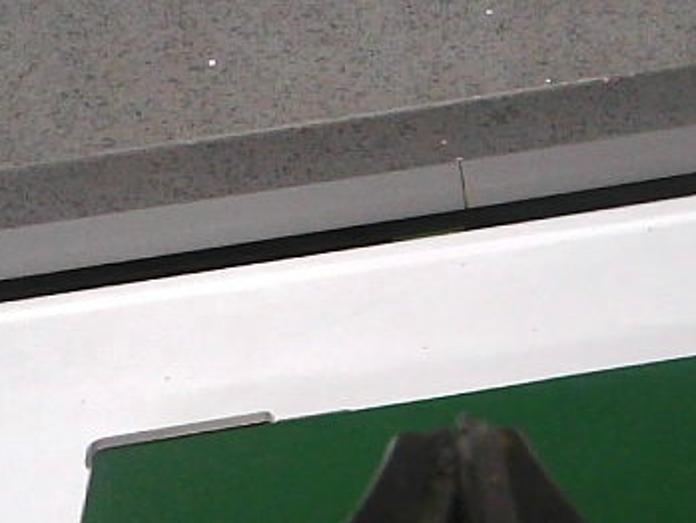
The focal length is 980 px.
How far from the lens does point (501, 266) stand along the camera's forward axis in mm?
546

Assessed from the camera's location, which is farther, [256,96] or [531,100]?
[256,96]

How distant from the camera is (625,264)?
527mm

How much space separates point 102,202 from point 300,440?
0.678ft

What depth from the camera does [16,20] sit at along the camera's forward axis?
0.641 m

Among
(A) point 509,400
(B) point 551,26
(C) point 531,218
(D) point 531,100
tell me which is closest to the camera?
(A) point 509,400

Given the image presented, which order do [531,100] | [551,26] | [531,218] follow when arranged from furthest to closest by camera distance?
1. [531,218]
2. [551,26]
3. [531,100]

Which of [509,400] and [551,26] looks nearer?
[509,400]

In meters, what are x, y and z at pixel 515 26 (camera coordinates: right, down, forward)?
(0.093, -0.130, 0.539)

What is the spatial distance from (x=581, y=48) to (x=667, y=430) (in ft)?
0.746

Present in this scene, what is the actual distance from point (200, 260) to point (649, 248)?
0.859 ft

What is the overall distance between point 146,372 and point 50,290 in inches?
3.93

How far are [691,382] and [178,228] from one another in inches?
12.13

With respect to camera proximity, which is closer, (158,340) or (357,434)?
(357,434)

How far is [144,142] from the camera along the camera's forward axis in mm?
525

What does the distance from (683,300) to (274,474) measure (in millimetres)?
240

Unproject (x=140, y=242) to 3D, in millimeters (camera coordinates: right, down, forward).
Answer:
(-119, -11, 581)

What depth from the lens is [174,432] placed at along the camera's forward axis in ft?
1.386

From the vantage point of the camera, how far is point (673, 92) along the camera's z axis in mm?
497

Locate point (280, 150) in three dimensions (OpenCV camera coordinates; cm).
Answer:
(-3.5, -5.8, 52.1)

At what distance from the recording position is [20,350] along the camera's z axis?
57.2 cm

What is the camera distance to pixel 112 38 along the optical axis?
605 millimetres

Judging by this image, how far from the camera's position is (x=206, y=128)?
523 millimetres
